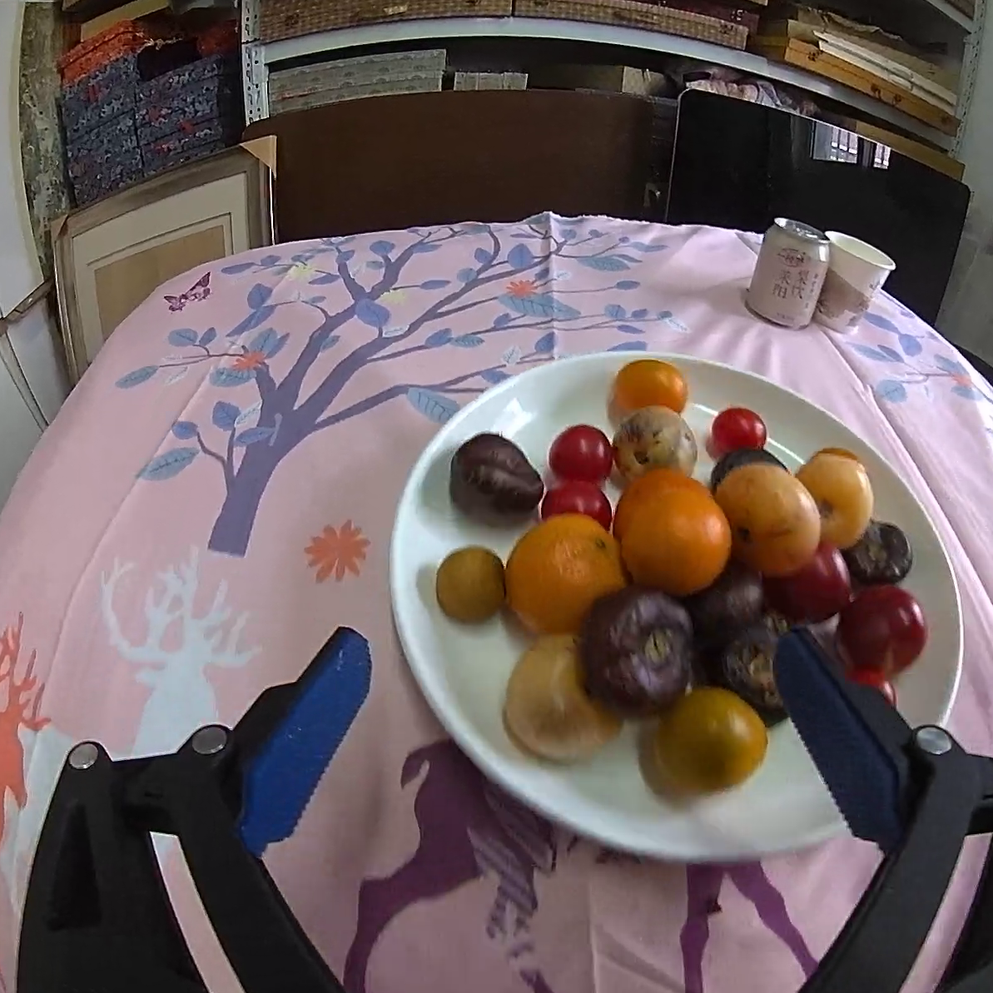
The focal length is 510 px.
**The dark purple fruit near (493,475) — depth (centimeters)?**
21.0 cm

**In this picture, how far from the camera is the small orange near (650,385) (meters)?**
0.267 m

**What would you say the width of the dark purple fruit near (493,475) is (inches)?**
1.6 in

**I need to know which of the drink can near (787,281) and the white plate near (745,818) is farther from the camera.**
the drink can

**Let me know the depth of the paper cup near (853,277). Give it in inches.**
15.2 in

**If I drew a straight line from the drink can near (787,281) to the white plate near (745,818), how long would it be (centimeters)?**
40.9 cm

